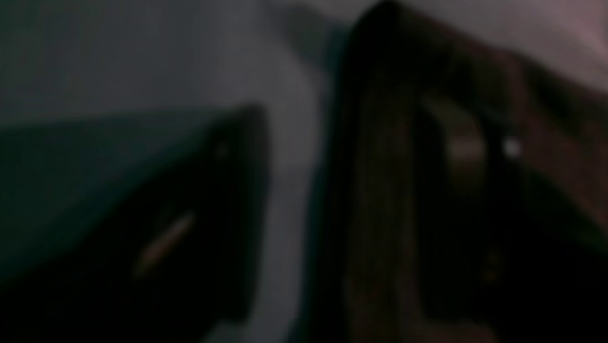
Let me know the depth of point (606, 4). Reply in plain English.
=> It's 18.3 cm away.
Checking: how far is point (304, 243) from my camera right now? Reply in plain English.
=> Approximately 13.1 cm.
Compute the depth of point (37, 146) in camera coordinates. Reply in plain English.
=> That's 10.3 cm.
i need the depth for point (300, 133)
Reply in plain English.
=> Its depth is about 12.8 cm.
Estimate how far point (361, 171) lies from point (304, 243) in the physical scene. Reply in plain English.
=> Straight line: 2.4 cm.
Answer this for the image: point (164, 66) closer to the camera than point (530, 104)? Return a boolean.
=> true
How far from the camera would you say point (361, 171) is? Reply in plain English.
=> Depth: 13.6 cm.
